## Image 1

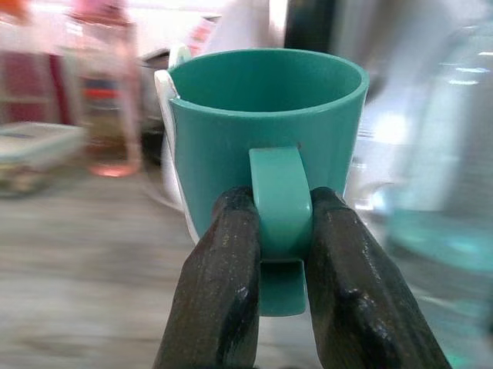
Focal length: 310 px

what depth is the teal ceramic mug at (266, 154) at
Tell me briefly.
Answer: Estimated at 89 millimeters.
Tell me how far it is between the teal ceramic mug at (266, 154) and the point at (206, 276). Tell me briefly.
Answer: They're about 42 millimeters apart.
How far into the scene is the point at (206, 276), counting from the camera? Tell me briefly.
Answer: Close to 59 millimeters.
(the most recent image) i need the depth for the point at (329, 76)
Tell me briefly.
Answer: The camera is 138 millimeters from the point at (329, 76).
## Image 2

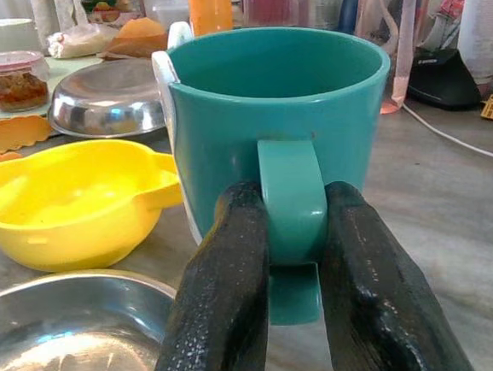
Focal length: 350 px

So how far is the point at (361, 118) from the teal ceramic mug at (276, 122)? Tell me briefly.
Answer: Estimated: 29 millimeters.
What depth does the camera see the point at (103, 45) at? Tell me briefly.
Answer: That's 699 millimeters.
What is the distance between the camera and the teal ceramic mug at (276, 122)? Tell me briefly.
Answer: About 90 millimeters.
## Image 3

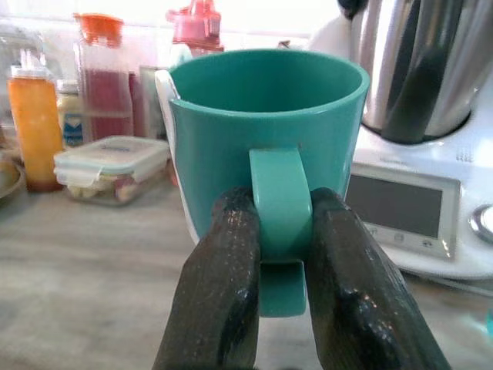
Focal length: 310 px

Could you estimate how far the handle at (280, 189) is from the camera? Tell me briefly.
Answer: Around 81 millimeters.
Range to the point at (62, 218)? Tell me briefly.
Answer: 371 millimeters from the camera.
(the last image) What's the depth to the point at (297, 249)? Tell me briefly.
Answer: Maybe 78 millimeters.
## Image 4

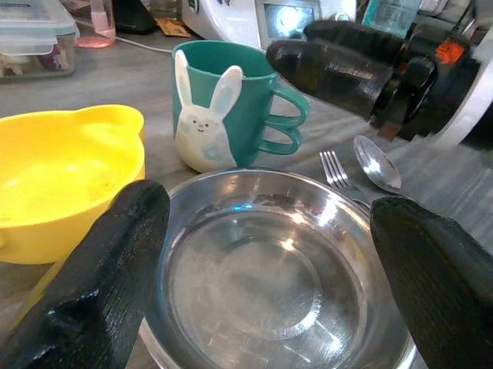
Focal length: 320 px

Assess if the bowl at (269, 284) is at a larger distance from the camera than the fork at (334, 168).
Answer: no
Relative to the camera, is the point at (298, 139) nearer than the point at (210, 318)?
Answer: no
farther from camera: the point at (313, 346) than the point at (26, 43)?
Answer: no
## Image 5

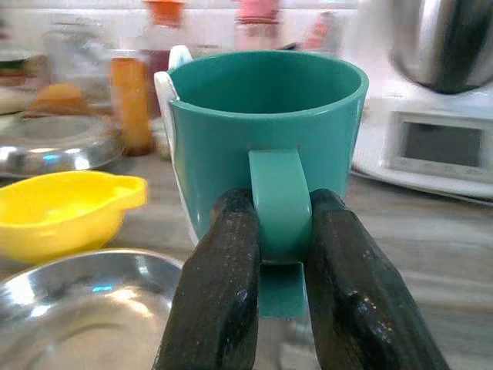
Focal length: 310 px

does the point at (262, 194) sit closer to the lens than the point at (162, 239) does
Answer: yes
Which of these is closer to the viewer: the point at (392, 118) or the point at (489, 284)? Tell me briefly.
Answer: It looks like the point at (489, 284) is nearer.
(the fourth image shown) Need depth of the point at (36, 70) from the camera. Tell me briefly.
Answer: 346 millimeters from the camera.
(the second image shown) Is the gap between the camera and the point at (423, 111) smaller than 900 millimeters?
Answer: yes
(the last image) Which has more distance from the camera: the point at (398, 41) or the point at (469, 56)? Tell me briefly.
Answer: I'd go with the point at (398, 41).
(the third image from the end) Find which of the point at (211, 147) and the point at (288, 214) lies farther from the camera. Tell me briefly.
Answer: That would be the point at (211, 147).
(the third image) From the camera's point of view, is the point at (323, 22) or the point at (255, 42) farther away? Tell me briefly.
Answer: the point at (255, 42)
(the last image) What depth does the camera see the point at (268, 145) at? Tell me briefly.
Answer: I'd estimate 93 millimeters.
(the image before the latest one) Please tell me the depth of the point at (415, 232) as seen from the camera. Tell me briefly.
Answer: Around 76 millimeters.
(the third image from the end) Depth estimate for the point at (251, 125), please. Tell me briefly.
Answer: About 89 millimeters from the camera.
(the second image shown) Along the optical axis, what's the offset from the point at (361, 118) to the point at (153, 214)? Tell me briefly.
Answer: Around 108 millimeters deeper.
